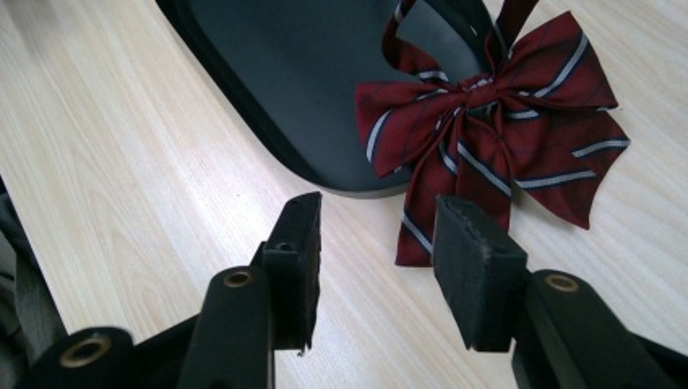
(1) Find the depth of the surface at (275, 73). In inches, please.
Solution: 10.2 in
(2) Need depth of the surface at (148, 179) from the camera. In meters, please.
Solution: 0.268 m
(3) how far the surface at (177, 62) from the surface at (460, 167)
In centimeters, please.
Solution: 23.5 cm
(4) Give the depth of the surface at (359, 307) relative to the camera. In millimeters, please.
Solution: 219 mm
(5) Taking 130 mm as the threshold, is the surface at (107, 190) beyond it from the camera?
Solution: Yes
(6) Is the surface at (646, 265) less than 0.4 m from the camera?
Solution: Yes
